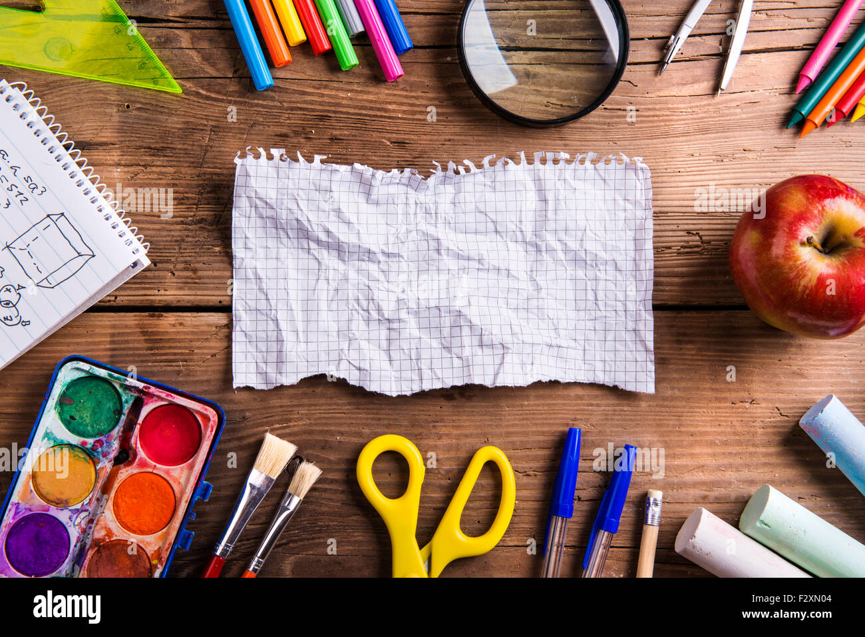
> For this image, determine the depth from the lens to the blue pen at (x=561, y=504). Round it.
33 centimeters
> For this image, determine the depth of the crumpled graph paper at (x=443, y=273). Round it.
34 centimeters
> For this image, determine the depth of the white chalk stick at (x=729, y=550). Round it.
32 centimeters
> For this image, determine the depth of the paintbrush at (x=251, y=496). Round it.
33 centimeters
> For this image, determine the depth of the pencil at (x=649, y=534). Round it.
33 centimeters
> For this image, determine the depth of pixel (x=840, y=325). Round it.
31 centimeters
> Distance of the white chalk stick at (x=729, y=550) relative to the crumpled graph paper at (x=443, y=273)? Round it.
19 centimeters
